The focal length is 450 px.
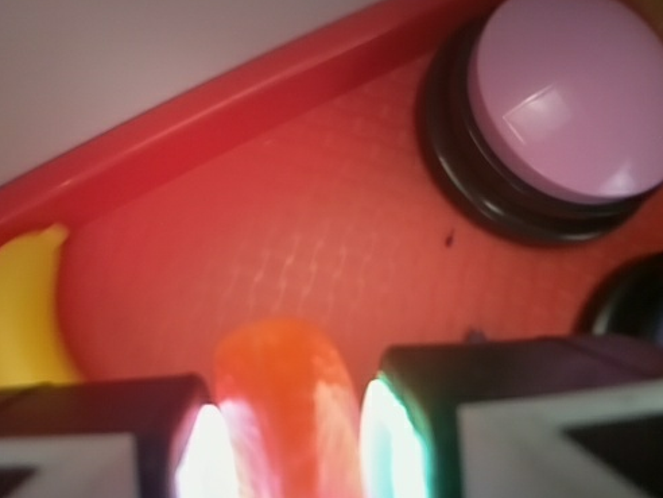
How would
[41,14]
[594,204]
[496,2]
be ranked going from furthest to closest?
1. [496,2]
2. [594,204]
3. [41,14]

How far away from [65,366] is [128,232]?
1.84 inches

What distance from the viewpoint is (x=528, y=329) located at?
15.3 centimetres

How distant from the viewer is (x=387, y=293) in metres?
0.150

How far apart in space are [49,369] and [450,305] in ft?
0.412

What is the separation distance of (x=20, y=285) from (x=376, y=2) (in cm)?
14.8

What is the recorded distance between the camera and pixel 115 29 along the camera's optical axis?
0.108 meters

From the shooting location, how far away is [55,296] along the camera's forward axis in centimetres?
13.6

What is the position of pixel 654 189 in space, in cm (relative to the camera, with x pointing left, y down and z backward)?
(-9.7, -1.8, -13.4)

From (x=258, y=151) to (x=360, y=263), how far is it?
0.172 feet

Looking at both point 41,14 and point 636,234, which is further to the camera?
point 636,234

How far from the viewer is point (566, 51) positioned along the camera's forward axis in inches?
5.20

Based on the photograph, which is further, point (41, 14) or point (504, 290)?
point (504, 290)

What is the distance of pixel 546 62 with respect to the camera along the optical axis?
0.131 meters

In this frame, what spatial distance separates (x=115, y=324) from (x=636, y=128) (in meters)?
0.172

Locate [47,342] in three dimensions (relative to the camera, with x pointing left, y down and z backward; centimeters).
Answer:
(8.3, 2.7, -12.2)

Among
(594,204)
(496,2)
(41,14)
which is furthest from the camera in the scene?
(496,2)

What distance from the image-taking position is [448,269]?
0.503 ft

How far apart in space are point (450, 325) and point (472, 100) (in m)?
0.072

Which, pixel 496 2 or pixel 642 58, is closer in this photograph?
pixel 642 58

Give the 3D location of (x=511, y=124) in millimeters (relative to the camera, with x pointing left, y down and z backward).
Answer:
(-51, -35, -128)

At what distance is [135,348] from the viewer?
13.9cm

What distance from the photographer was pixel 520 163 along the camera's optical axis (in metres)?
0.129
